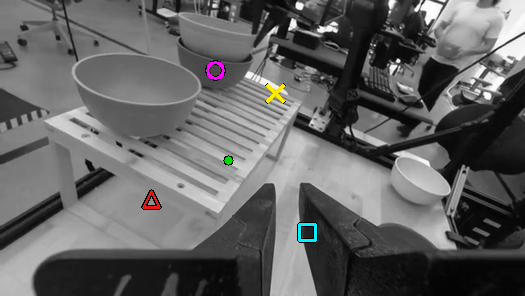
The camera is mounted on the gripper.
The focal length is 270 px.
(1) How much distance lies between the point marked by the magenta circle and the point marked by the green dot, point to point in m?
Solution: 0.197 metres.
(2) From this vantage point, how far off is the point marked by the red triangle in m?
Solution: 0.482 metres.
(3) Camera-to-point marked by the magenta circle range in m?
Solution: 0.478 metres.
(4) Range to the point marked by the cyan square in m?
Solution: 0.089 metres.
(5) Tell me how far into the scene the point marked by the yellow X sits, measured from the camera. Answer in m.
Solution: 0.604 metres.
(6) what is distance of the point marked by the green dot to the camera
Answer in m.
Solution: 0.367 metres.
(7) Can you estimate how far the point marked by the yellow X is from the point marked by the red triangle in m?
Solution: 0.341 metres.
